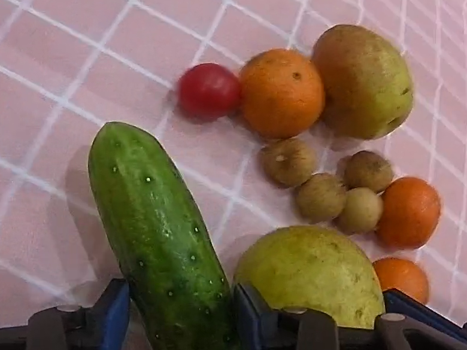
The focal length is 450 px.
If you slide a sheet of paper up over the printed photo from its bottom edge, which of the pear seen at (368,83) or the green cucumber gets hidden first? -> the green cucumber
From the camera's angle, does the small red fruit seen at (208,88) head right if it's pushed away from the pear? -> no
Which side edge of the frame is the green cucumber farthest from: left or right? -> right
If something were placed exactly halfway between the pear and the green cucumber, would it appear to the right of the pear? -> no
